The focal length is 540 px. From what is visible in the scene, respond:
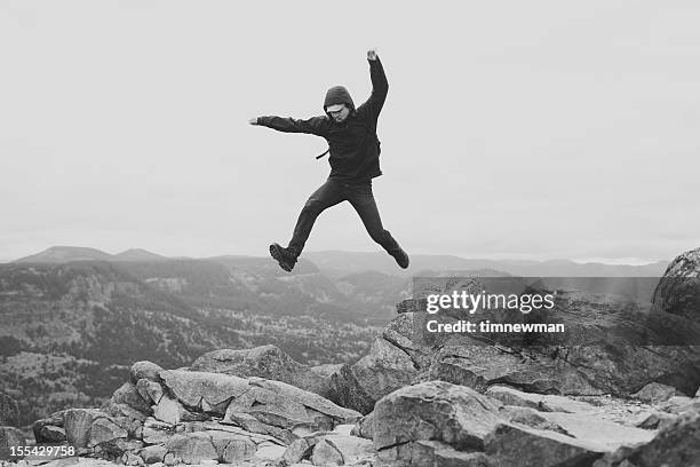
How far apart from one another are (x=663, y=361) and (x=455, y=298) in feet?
23.1

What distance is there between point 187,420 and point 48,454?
4617 mm

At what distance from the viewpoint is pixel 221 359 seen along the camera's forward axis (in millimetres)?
25188

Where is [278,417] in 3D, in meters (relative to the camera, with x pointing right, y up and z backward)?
(-2.60, -6.68, -19.50)

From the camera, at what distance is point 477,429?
9414 mm

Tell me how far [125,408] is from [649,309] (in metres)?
18.6

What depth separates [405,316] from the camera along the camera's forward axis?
22469 mm

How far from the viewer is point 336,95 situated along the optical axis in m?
10.5

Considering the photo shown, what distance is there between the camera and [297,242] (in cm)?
1159

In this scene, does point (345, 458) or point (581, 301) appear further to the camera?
point (581, 301)

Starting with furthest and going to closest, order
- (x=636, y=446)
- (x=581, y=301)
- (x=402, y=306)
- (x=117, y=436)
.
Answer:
(x=402, y=306)
(x=117, y=436)
(x=581, y=301)
(x=636, y=446)

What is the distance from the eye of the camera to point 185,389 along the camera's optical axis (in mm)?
20781

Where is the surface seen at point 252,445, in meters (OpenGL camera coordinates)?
(-2.99, -6.49, -16.38)

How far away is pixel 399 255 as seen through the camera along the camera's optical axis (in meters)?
12.4

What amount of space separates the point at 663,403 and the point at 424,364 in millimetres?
10024

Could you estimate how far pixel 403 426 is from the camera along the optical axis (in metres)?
10.4

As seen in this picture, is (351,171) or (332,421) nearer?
(351,171)

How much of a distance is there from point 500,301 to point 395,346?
19.8 ft

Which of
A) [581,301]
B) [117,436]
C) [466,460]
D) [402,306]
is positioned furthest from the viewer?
[402,306]

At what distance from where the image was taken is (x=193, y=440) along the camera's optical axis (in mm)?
16438

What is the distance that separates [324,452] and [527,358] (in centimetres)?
653

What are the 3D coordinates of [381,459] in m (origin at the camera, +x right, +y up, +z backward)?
(0.62, -4.47, -10.61)

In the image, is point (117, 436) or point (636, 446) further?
point (117, 436)
